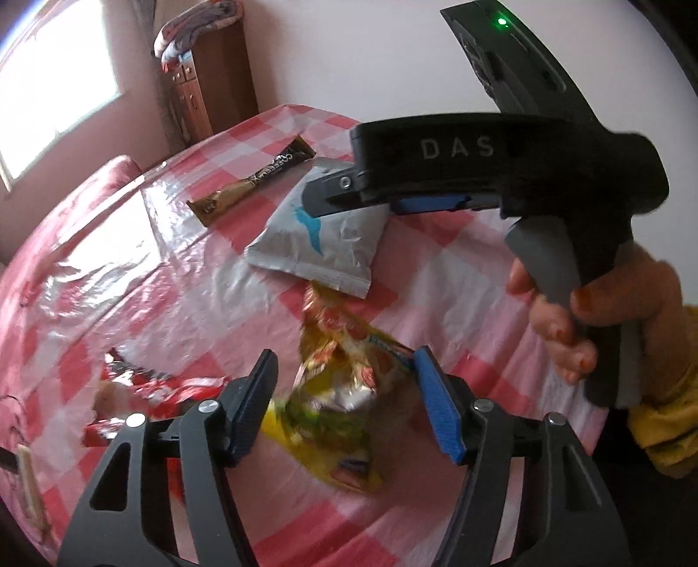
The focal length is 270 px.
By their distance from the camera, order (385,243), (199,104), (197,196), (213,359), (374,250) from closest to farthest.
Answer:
(213,359), (374,250), (385,243), (197,196), (199,104)

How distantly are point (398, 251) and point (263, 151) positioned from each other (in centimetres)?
24.1

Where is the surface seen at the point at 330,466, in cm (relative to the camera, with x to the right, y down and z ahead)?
(-0.6, 7.8, 9.6)

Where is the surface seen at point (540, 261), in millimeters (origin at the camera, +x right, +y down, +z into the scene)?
(89, -11, 98)

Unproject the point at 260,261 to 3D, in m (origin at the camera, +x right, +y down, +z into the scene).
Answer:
(-0.059, -0.017, 0.180)

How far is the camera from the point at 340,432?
9.6cm

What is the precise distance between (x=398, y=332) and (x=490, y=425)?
0.302 ft

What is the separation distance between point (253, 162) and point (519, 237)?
11.80 inches

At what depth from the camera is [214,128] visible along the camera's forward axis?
118.6 centimetres

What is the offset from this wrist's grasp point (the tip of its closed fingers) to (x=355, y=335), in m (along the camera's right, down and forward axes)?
(0.005, -0.013, -0.018)

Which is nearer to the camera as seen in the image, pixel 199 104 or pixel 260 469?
pixel 260 469

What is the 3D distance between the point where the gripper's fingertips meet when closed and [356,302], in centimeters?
4.4

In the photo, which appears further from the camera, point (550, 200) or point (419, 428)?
point (419, 428)

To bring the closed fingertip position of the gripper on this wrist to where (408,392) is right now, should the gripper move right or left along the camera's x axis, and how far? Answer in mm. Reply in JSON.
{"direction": "right", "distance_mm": 34}

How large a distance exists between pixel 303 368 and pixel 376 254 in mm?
105

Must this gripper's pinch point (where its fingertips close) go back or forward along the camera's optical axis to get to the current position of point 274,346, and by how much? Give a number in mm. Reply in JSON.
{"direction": "forward", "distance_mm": 21}

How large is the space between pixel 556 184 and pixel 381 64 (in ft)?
2.66

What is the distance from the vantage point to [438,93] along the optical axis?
534 mm

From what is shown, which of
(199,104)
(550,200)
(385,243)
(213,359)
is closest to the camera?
(550,200)

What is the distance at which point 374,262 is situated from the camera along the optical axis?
0.18 metres

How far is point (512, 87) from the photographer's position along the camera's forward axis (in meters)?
0.07

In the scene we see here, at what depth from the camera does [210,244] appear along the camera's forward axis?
20.8cm

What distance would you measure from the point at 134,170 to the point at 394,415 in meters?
1.52

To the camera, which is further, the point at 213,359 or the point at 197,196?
the point at 197,196

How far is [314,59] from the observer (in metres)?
0.74

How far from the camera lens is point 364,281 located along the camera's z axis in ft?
0.54

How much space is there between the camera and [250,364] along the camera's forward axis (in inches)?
5.69
